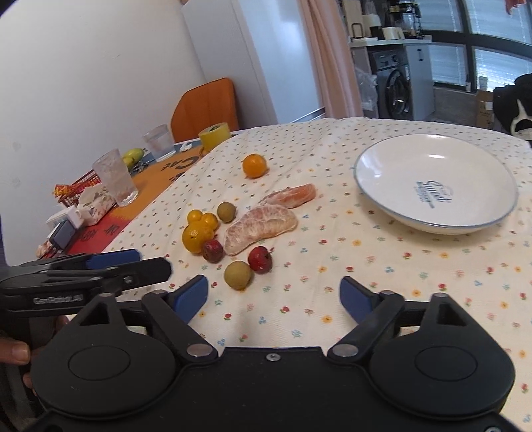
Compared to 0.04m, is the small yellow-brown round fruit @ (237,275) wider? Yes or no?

no

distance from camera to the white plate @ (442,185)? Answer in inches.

10in

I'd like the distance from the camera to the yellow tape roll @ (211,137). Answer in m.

0.59m

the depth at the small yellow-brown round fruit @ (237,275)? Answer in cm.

23cm

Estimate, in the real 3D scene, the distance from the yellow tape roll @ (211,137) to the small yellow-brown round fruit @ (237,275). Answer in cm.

46cm

